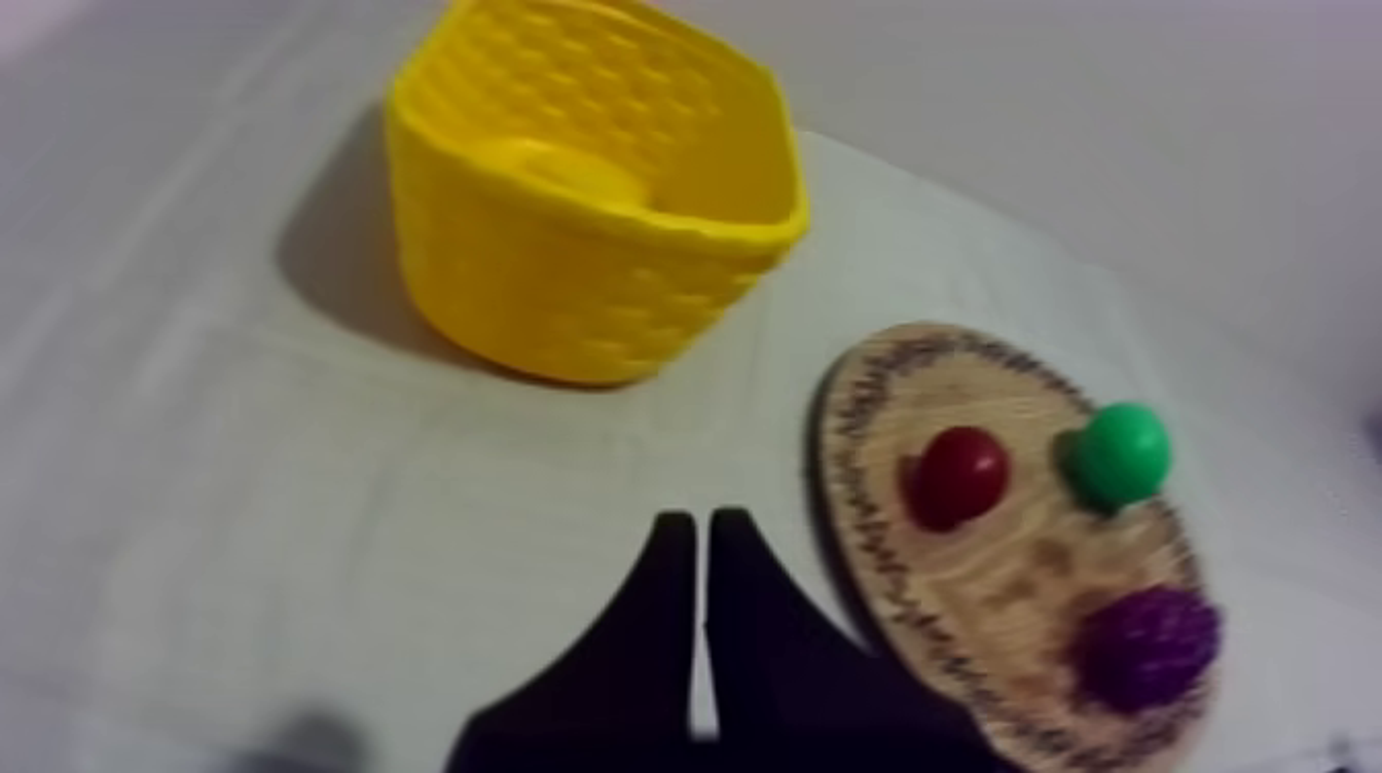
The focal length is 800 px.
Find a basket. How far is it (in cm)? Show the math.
Pixel: (558, 299)
Edges: (391, 193), (805, 193)
Apparent size = 805 − 391 = 414 px
Real size ≈ 18.4 cm
Depth = focal length × real size / apparent size = 800 × 18.4 / 414 = 35.6 cm
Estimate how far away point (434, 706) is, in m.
0.253
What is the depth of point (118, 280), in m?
0.314
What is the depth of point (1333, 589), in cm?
56.6
